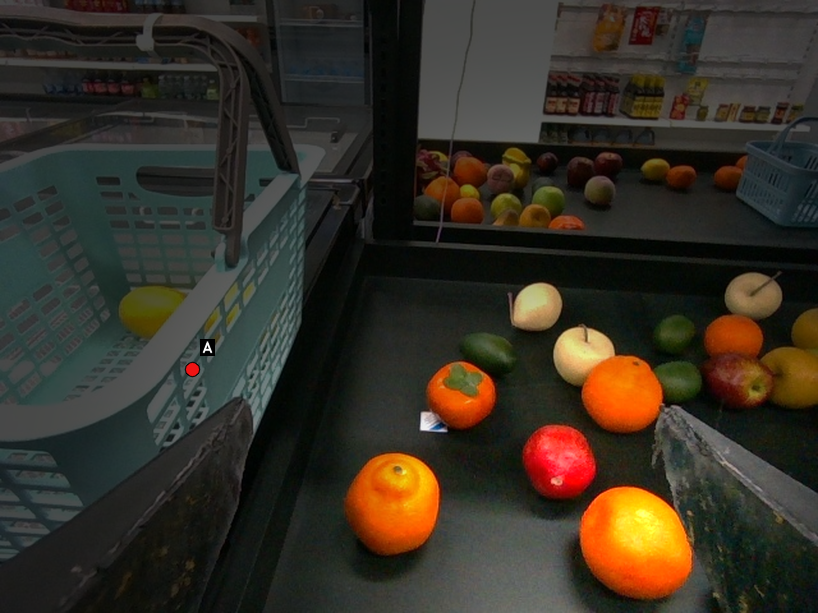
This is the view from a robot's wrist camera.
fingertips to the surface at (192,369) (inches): 8
